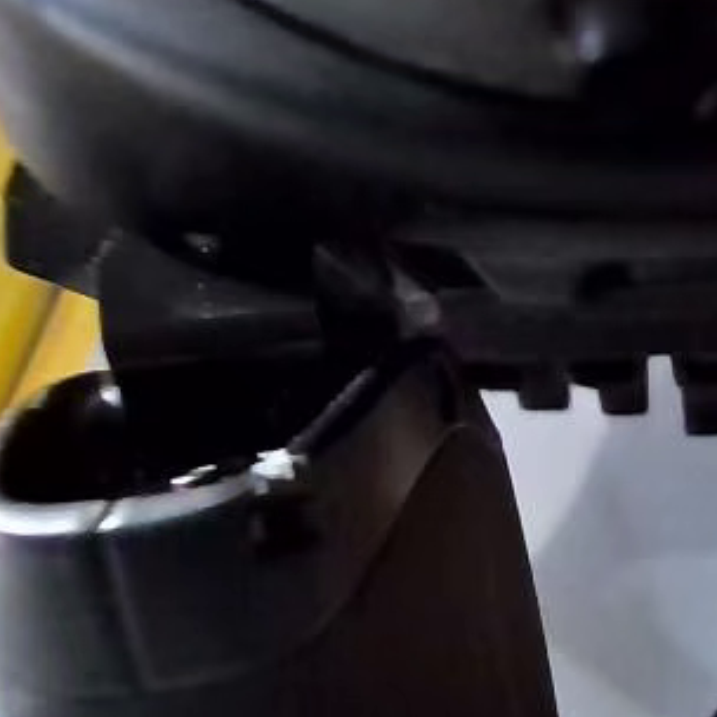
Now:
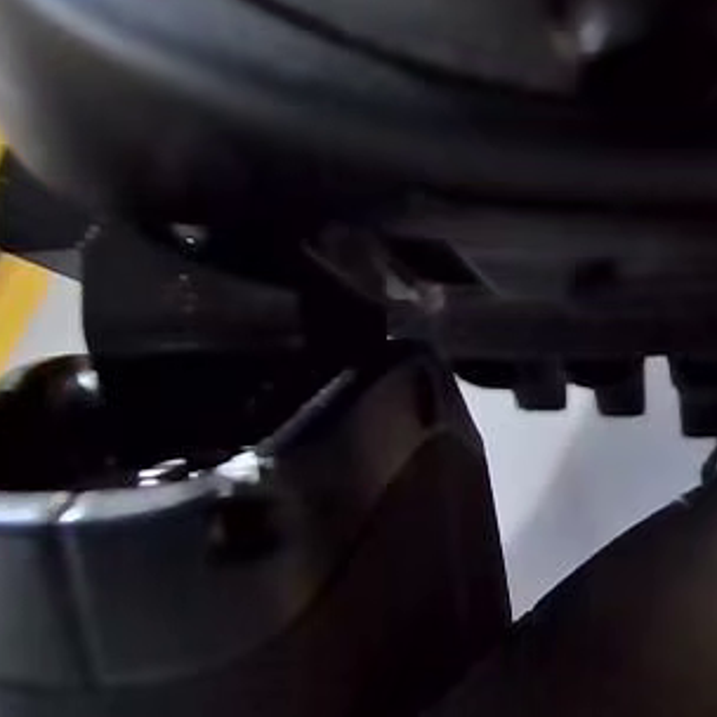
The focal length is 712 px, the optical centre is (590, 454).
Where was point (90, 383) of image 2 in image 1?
on the gripper
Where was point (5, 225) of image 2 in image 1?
on the gripper
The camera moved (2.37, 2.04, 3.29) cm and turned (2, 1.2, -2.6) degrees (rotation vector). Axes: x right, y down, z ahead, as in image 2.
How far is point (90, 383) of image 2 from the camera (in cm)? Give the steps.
Same point in image 1: it moves with the camera, so can't triangulate
Depth ≈ 5.3 cm
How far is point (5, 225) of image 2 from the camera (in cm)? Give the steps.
Same point in image 1: it moves with the camera, so can't triangulate
Depth ≈ 6.4 cm
